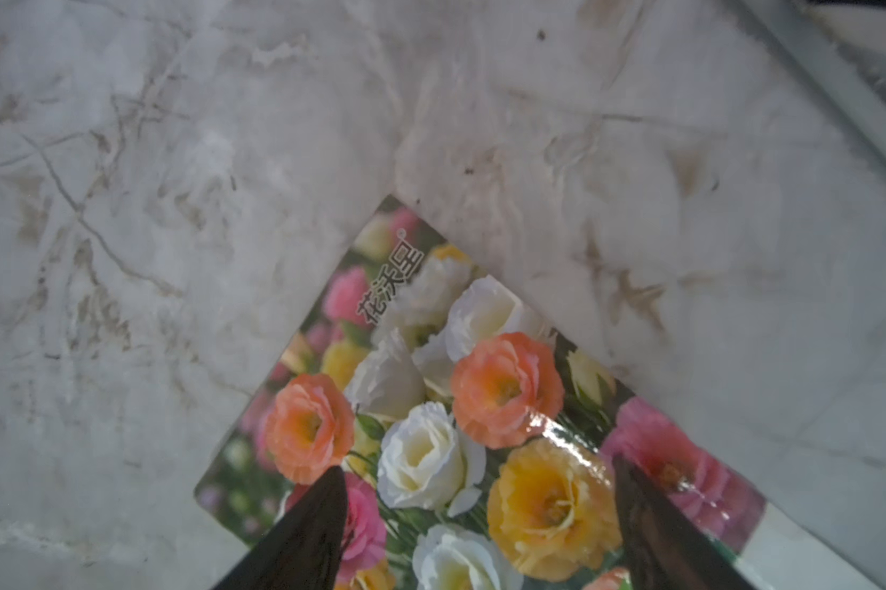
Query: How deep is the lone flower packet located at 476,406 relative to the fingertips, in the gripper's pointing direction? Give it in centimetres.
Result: 1.5 centimetres
